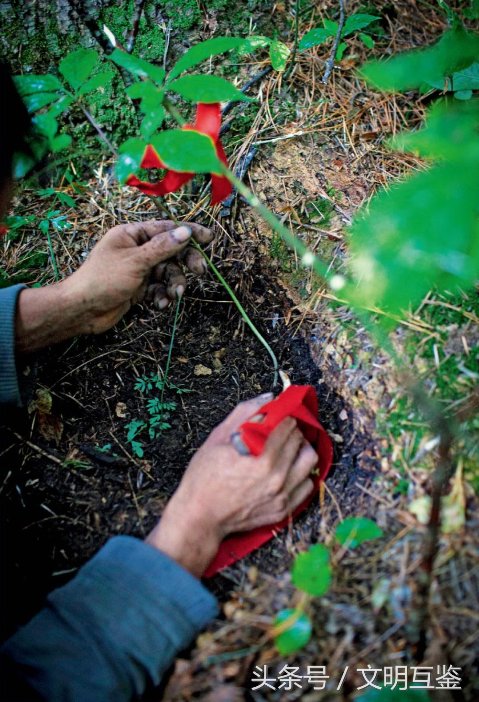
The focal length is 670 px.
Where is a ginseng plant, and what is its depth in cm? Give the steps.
Location: (189, 141)
Edge pixels: (119, 49), (276, 377)
Size in pixels = sqrt((276 - 119)**2 + (377 - 49)**2) = 364 px
Real size ~ 29.2 cm
Distance from the camera = focal length * real size / size in pixels = 670 * 29.2 / 364 = 53.7 cm
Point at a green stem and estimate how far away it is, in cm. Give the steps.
Location: (168, 358)
Edge pixels: (160, 430), (179, 298)
Size in pixels = sqrt((179 - 160)**2 + (430 - 298)**2) = 133 px
Real size ~ 14.1 cm
Distance from the camera = focal length * real size / size in pixels = 670 * 14.1 / 133 = 71.0 cm
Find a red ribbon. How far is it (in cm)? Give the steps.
Location: (256, 443)
Edge pixels: (210, 576), (310, 385)
Size in pixels = sqrt((310 - 210)**2 + (576 - 385)**2) = 216 px
Real size ~ 18.5 cm
Distance from the camera = focal length * real size / size in pixels = 670 * 18.5 / 216 = 57.4 cm
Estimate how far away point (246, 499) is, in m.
0.56
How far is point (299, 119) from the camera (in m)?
0.74
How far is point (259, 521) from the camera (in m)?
0.57
